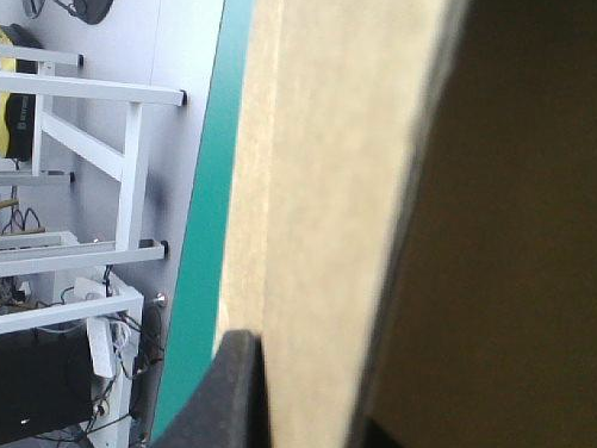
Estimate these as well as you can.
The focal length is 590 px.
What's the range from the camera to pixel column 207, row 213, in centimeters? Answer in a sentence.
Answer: Relative to the camera, pixel column 207, row 213 sits at a depth of 40.5 centimeters.
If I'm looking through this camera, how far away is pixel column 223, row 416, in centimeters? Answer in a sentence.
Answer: From where the picture was taken, pixel column 223, row 416 is about 8.2 centimeters away.
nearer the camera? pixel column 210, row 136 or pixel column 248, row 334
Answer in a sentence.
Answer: Of pixel column 210, row 136 and pixel column 248, row 334, the lower depth value goes to pixel column 248, row 334.
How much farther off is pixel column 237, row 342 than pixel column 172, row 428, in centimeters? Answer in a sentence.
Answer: How much farther pixel column 237, row 342 is than pixel column 172, row 428 from the camera: 2.6 centimeters.
